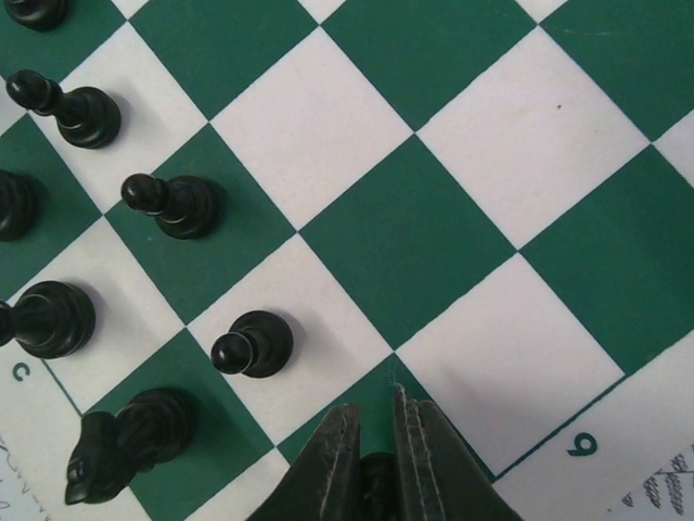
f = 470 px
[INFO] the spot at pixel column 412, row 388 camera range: 108 mm
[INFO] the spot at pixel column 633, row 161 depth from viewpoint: 101 mm
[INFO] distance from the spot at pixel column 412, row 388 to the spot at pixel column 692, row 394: 61 mm
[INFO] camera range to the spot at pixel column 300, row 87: 117 mm
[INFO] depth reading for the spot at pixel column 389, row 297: 110 mm
